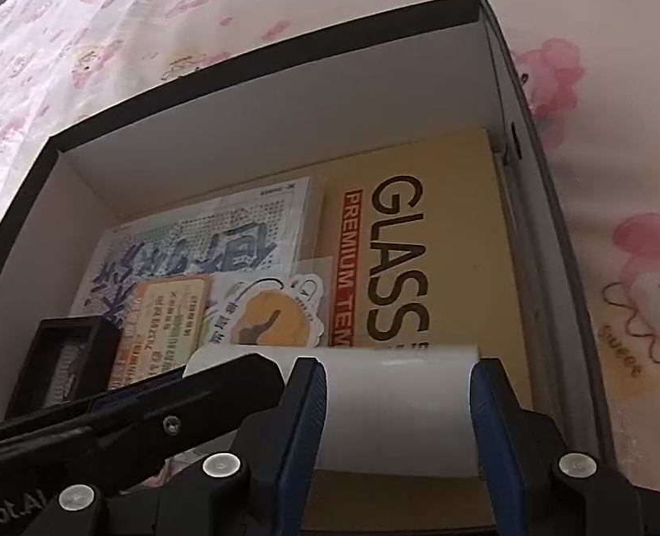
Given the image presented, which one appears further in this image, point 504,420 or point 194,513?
point 504,420

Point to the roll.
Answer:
(392, 407)

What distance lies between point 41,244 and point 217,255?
0.442 ft

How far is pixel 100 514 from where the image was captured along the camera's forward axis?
70 millimetres

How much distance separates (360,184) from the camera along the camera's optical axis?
28.0cm

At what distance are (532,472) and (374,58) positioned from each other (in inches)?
8.75

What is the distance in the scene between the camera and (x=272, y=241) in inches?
10.12

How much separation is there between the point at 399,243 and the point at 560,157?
0.09 m

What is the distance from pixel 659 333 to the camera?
15.6 centimetres

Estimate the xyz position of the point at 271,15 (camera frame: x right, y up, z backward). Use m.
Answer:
(-0.070, 0.268, -0.481)

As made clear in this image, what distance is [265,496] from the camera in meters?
0.08

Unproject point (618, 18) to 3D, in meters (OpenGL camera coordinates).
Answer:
(0.176, 0.155, -0.240)

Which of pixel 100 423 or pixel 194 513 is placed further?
pixel 100 423

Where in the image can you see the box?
[505, 70]

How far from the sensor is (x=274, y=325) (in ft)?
0.73

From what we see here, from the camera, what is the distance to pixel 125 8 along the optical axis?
645 millimetres

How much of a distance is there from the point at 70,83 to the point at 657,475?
0.70 meters

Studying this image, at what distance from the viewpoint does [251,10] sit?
0.51 metres
